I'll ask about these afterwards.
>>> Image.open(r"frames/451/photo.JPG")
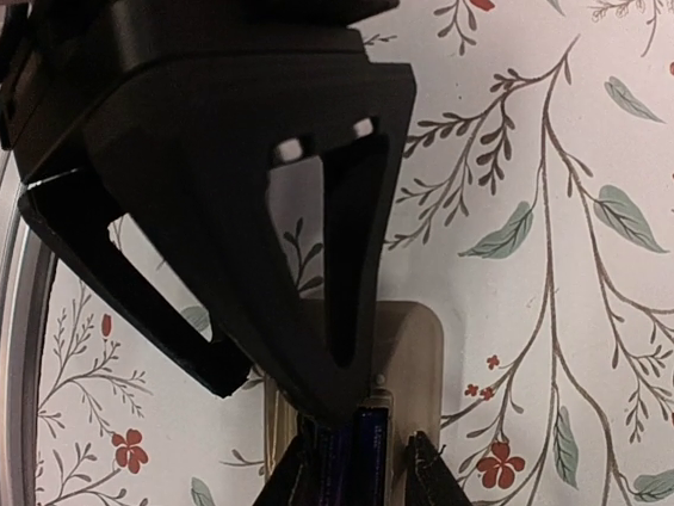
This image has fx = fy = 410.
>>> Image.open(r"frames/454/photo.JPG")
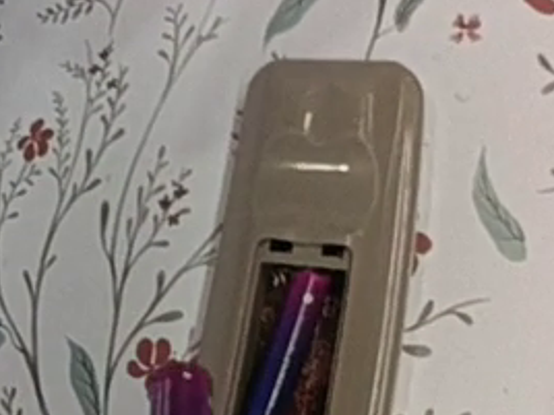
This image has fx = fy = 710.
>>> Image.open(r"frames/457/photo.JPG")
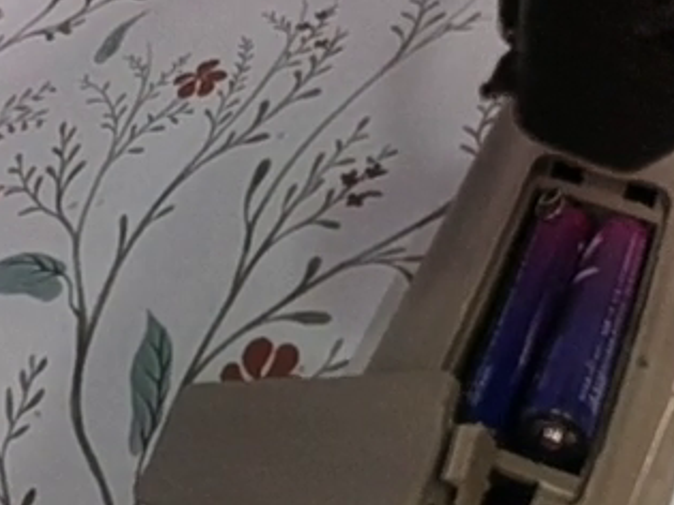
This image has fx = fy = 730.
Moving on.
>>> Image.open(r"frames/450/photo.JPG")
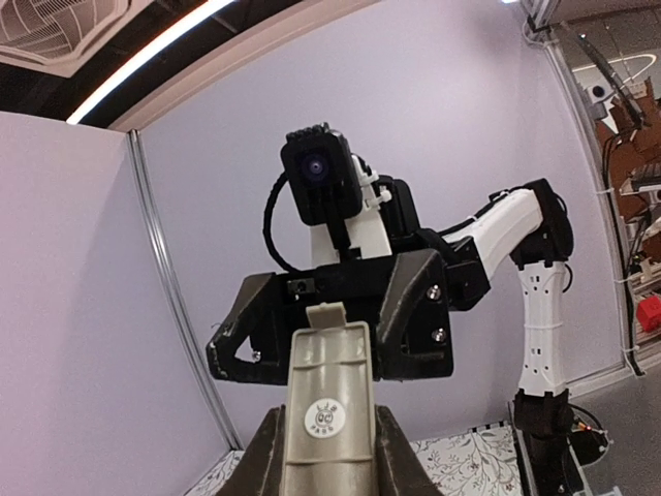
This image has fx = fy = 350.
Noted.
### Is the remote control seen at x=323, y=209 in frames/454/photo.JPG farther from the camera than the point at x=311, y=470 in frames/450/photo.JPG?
yes

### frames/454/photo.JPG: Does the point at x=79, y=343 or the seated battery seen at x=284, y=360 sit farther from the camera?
point at x=79, y=343

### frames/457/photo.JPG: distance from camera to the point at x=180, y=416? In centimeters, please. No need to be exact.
12

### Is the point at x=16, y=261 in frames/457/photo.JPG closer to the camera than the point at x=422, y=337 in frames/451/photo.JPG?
no

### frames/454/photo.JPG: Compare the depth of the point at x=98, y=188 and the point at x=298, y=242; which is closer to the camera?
point at x=298, y=242

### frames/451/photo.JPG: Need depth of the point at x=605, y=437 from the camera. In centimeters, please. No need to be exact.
10

